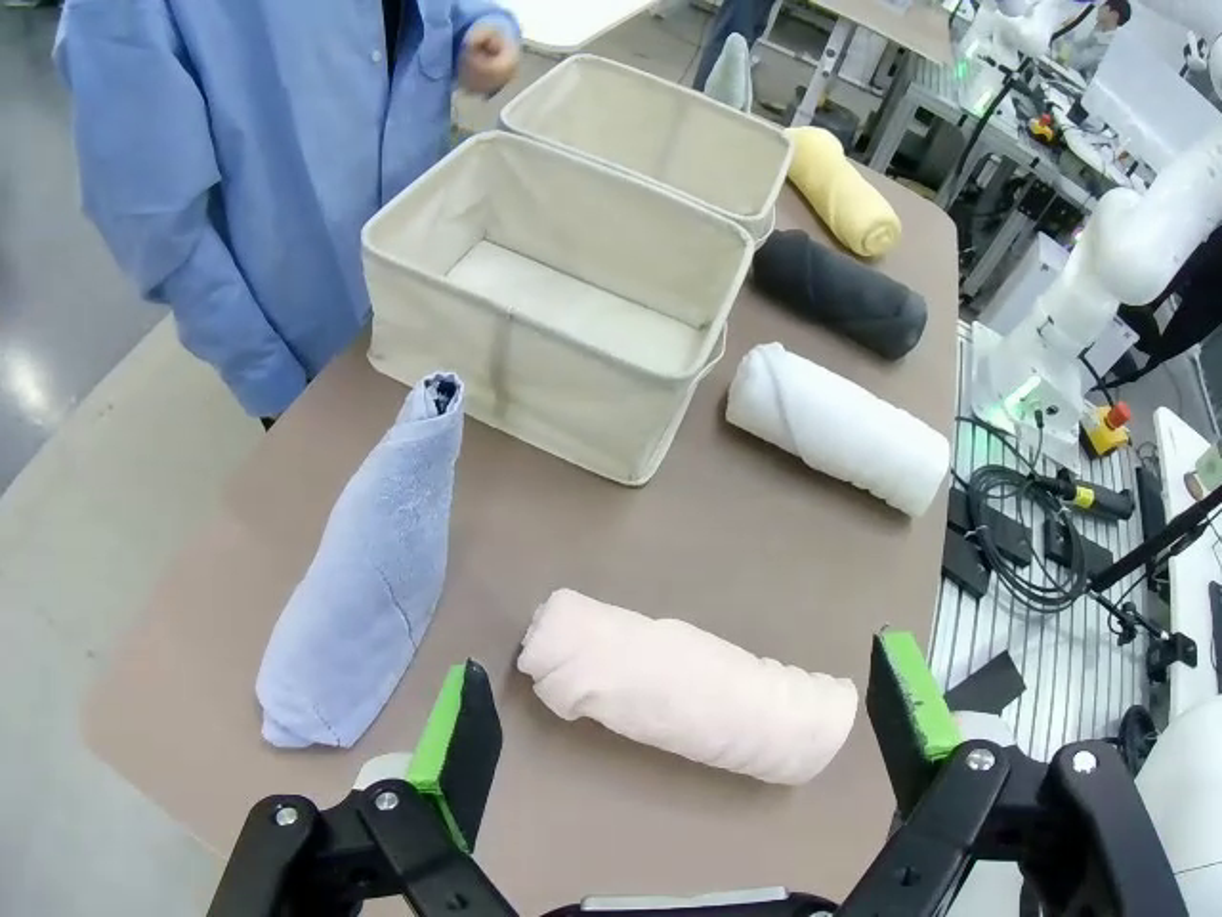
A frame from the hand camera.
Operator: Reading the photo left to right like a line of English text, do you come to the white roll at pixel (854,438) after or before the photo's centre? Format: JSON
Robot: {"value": "after"}
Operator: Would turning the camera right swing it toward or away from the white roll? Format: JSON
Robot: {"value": "toward"}
